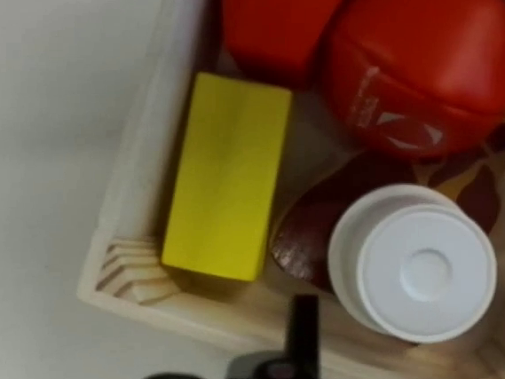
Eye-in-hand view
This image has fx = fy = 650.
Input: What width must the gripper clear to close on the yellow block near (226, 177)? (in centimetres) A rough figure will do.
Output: 3 cm
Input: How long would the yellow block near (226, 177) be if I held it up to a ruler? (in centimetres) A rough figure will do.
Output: 6 cm
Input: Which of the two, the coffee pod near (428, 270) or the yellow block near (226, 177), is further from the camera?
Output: the yellow block
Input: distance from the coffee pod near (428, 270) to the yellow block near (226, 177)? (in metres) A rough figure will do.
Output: 0.07 m
